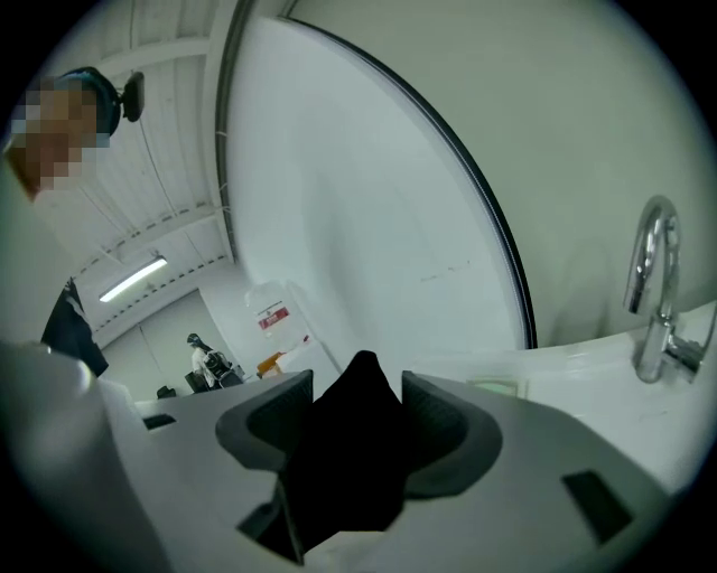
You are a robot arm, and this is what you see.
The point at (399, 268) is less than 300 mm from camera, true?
no
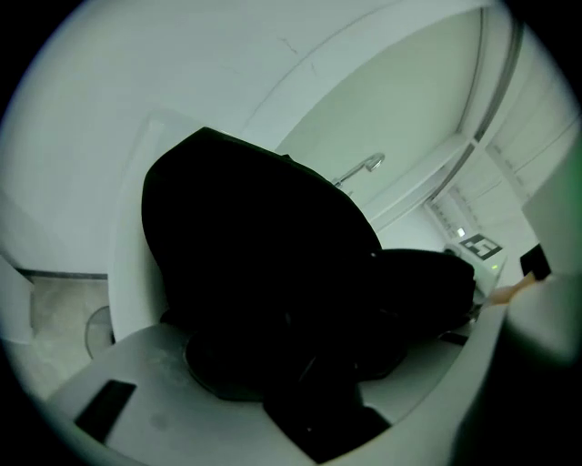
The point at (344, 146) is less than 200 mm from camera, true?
no
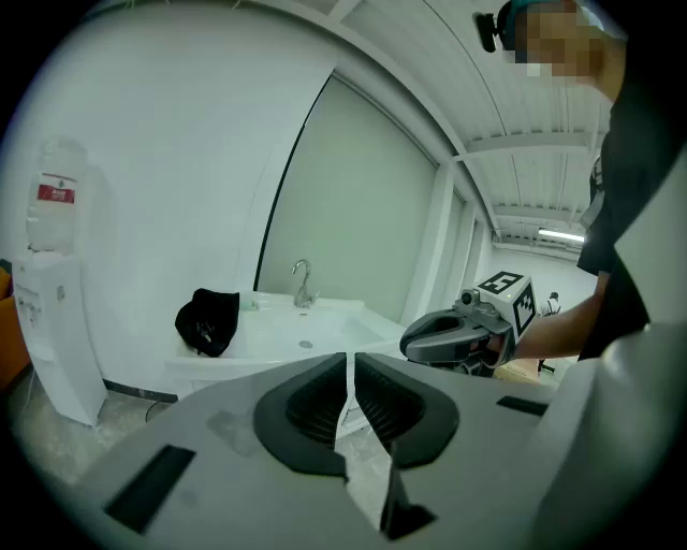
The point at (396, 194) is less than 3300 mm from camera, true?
yes
